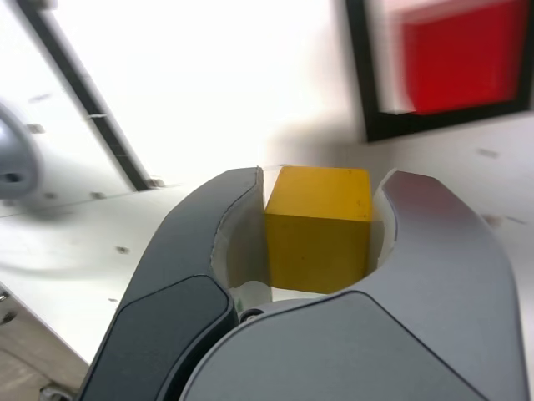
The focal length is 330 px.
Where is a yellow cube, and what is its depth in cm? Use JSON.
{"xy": [314, 256], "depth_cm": 12.0}
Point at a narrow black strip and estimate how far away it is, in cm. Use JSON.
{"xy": [110, 133], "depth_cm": 24.5}
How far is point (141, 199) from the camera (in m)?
0.281
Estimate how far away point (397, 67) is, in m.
0.182
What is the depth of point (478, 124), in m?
0.192
